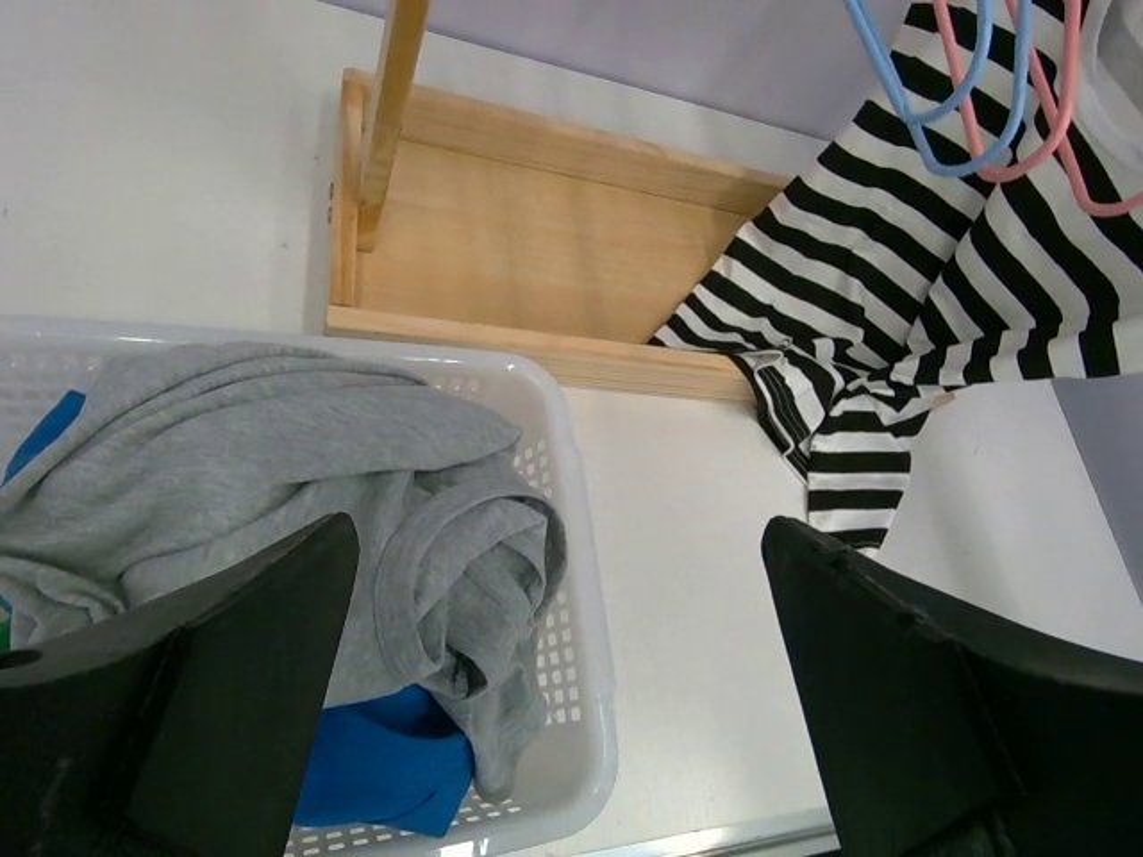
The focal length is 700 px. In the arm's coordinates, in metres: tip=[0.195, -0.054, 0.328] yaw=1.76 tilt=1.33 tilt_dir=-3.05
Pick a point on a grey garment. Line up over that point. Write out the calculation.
Grey garment: at (200, 454)
Where the gripper would land: (422, 637)
Error right in the picture ≈ -0.094 m
Error up in the picture ≈ 0.058 m
Picture right, in the arm's axes = (cos(yaw), sin(yaw)) = (cos(1.76), sin(1.76)) = (-0.188, 0.982)
Picture up, in the arm's axes = (-sin(yaw), cos(yaw)) = (-0.982, -0.188)
Move = error right × picture right + error up × picture up = -0.094 × (-0.188, 0.982) + 0.058 × (-0.982, -0.188) = (-0.039, -0.103) m
Goal = tip + move = (0.195, -0.054) + (-0.039, -0.103) = (0.156, -0.157) m
Length of the move = √((-0.039)² + (-0.103)²) = 0.110 m
Already lined up (within 0.02 m)? 0.110 ≥ 0.02, so no
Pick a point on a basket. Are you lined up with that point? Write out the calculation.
Basket: at (49, 356)
Where the gripper would land: (422, 637)
Error right in the picture ≈ -0.181 m
Error up in the picture ≈ 0.127 m
Picture right, in the arm's axes = (cos(yaw), sin(yaw)) = (cos(1.76), sin(1.76)) = (-0.188, 0.982)
Picture up, in the arm's axes = (-sin(yaw), cos(yaw)) = (-0.982, -0.188)
Move = error right × picture right + error up × picture up = -0.181 × (-0.188, 0.982) + 0.127 × (-0.982, -0.188) = (-0.091, -0.202) m
Goal = tip + move = (0.195, -0.054) + (-0.091, -0.202) = (0.104, -0.256) m
Length of the move = √((-0.091)² + (-0.202)²) = 0.222 m
Lined up (within 0.02 m)? 0.222 ≥ 0.02, so no
